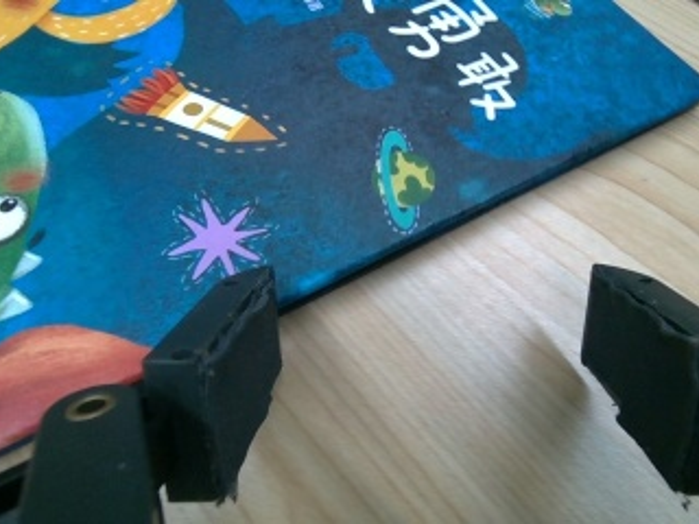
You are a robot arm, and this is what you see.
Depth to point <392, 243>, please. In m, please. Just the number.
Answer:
0.107
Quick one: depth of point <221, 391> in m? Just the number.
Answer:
0.068
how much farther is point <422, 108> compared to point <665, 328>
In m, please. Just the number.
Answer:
0.059
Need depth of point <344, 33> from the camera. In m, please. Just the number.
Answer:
0.143
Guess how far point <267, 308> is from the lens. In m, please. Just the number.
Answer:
0.084
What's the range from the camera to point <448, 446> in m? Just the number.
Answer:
0.098
